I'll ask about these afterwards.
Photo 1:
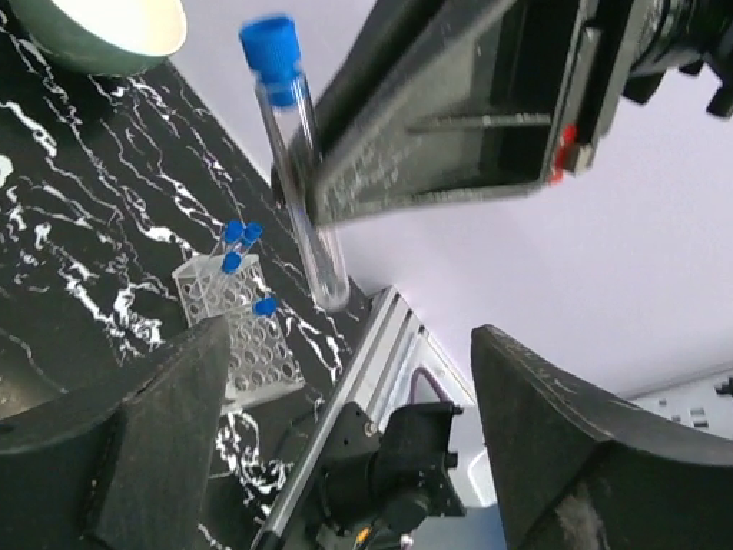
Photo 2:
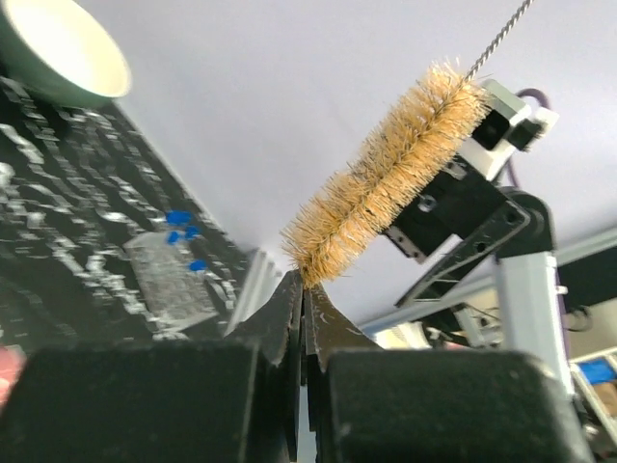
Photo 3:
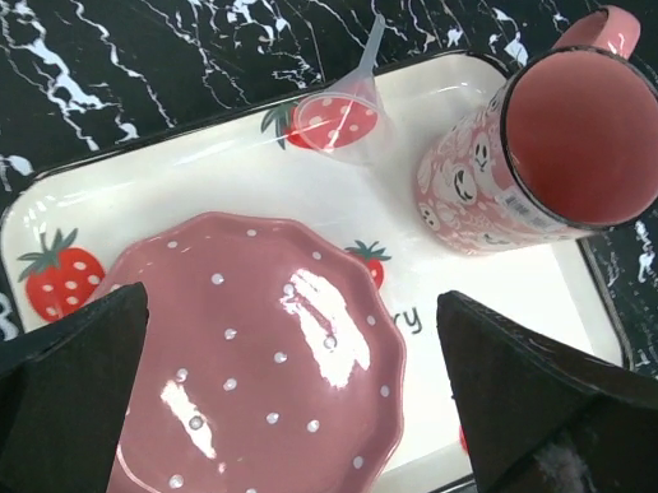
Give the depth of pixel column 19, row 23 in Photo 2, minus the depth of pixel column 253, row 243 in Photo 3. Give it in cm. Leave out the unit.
14.5
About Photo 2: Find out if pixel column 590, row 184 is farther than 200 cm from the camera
No
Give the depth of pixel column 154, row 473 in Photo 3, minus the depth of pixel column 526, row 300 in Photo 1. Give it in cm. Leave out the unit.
-45.7
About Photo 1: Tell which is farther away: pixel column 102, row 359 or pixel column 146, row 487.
pixel column 102, row 359
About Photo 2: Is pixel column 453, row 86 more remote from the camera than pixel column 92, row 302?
No
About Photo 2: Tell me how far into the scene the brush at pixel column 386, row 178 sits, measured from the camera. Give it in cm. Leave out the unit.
11.7
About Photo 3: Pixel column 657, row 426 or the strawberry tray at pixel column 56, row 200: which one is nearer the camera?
pixel column 657, row 426
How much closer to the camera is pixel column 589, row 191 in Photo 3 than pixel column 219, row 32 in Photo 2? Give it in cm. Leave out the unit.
33.2
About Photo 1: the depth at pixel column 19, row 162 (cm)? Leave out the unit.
41.8
